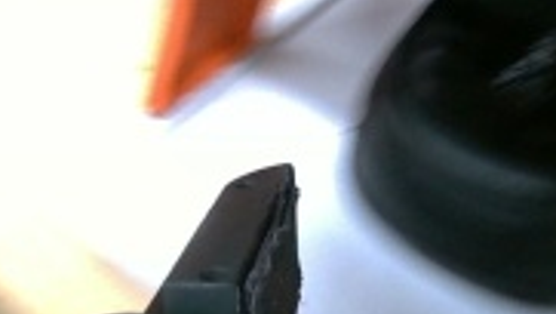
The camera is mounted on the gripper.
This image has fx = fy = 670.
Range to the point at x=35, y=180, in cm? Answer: about 18.3 cm
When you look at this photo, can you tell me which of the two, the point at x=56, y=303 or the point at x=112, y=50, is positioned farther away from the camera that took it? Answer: the point at x=112, y=50
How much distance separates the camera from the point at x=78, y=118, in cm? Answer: about 19.7 cm
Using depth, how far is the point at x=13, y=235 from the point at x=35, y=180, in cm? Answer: about 1.7 cm
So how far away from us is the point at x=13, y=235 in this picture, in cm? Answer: about 17.2 cm
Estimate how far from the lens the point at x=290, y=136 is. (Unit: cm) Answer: about 17.0 cm
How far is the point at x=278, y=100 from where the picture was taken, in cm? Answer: about 17.9 cm
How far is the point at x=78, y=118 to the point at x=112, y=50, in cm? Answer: about 2.9 cm
